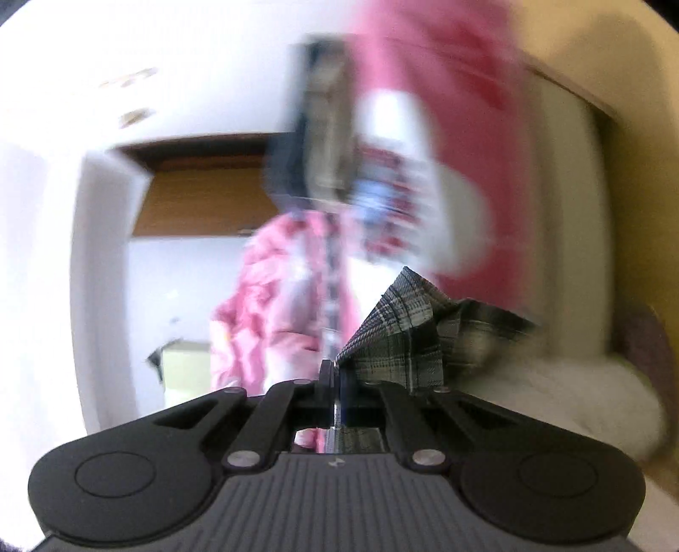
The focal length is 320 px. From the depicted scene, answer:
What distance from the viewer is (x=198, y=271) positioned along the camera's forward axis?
271.8cm

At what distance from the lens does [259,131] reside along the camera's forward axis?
6.455 ft

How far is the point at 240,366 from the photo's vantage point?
0.994 metres

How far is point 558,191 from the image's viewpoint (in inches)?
11.47

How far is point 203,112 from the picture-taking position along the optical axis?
1.609m

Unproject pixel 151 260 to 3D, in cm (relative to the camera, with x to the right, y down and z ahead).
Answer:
(-178.4, -30.9, 260.3)

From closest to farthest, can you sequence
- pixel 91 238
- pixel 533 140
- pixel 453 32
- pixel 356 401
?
pixel 356 401 → pixel 453 32 → pixel 533 140 → pixel 91 238

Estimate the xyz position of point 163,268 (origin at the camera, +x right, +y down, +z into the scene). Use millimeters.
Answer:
(-1661, -239, 2638)

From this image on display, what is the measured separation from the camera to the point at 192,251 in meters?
2.690

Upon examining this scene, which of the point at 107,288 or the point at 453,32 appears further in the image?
the point at 107,288

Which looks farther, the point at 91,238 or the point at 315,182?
the point at 91,238

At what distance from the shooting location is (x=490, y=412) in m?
0.070

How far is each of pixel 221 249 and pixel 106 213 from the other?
1.311 m

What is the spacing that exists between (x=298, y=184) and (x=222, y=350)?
852 mm

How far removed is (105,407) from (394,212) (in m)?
3.587

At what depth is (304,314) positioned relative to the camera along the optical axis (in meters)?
0.849

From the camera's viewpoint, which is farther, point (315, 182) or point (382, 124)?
point (315, 182)

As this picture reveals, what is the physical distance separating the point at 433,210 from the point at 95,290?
131.37 inches

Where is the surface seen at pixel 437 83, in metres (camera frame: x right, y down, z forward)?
(0.093, -0.203, 0.248)

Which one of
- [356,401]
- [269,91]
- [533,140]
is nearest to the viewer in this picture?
[356,401]

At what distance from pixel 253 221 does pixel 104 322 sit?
185.3 centimetres

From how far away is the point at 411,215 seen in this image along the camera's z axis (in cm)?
26.8

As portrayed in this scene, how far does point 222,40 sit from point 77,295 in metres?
2.287
